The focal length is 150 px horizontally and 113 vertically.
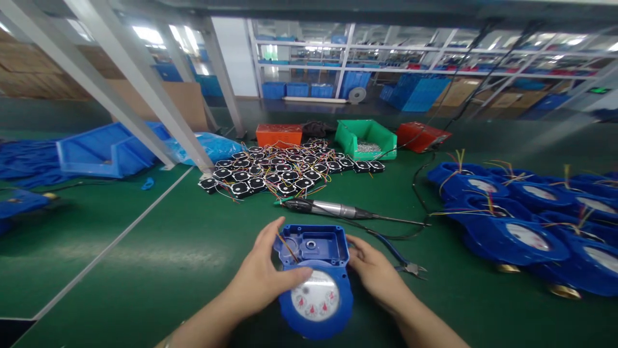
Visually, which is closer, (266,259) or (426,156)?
(266,259)

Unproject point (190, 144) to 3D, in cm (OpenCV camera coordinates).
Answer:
(-27.7, -9.7, 38.0)

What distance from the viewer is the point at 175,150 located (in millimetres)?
465

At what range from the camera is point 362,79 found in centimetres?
362.0

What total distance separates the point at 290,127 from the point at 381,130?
1.113 ft

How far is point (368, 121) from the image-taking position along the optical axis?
24.96 inches

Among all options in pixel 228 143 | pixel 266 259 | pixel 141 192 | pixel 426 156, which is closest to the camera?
pixel 266 259

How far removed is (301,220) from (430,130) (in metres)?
0.67

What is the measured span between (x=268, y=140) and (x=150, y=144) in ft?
1.14

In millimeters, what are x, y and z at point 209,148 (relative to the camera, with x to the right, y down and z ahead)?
(-287, -107, 475)

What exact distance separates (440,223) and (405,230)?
99 millimetres

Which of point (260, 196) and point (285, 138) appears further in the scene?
point (285, 138)

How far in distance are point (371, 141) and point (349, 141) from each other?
16.6 centimetres

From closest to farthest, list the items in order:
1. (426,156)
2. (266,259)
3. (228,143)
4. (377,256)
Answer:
(266,259)
(377,256)
(228,143)
(426,156)

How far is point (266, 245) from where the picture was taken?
20.1cm

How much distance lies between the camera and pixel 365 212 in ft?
1.15

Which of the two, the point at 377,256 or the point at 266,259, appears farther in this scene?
the point at 377,256

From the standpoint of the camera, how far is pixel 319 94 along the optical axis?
4.01m

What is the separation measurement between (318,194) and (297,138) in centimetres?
29.6

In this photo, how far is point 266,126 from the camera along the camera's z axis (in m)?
0.58

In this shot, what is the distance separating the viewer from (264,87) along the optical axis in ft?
14.06

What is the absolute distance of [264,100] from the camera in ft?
14.70

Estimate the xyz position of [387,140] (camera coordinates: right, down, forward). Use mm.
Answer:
(304, -159, 541)
